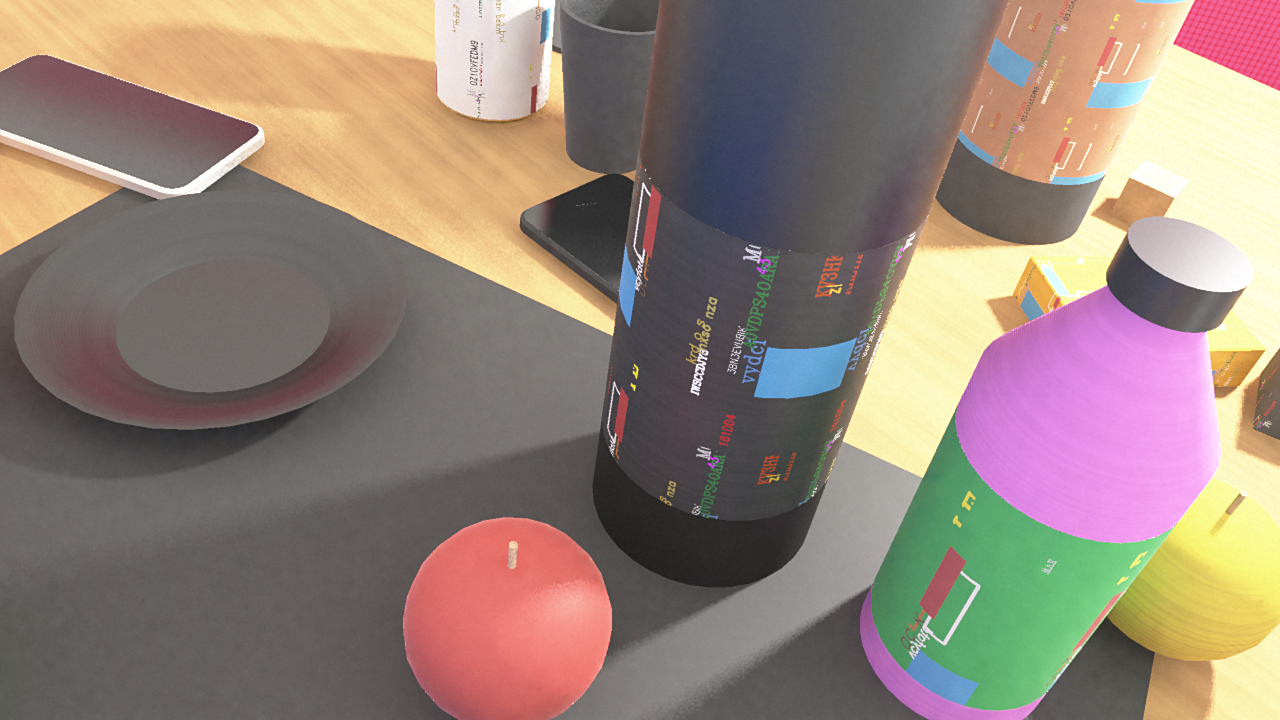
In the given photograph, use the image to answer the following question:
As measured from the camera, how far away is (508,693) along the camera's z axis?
296 mm

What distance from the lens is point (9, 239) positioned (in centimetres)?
47.3

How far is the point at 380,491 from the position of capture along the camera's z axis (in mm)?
393

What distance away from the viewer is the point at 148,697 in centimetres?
32.4

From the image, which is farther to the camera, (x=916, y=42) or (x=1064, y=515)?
(x=1064, y=515)

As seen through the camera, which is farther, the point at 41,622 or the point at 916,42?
the point at 41,622

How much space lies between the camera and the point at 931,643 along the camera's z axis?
0.330 m

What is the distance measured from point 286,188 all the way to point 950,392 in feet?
1.124

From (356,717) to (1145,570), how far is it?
0.267 metres

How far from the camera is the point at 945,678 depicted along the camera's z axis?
1.098 ft

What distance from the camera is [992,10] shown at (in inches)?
9.54

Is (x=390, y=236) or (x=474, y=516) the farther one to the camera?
(x=390, y=236)

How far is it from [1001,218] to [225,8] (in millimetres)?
494

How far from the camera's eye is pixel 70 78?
1.836 feet

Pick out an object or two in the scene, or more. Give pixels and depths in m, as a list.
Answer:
- cup [606, 79]: 0.526 m
- block [1149, 194]: 0.584 m

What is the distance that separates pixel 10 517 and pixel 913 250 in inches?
12.66

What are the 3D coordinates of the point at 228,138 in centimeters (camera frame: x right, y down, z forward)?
(-21.4, -11.5, 53.7)

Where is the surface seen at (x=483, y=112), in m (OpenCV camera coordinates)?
(-0.089, -0.141, 0.586)
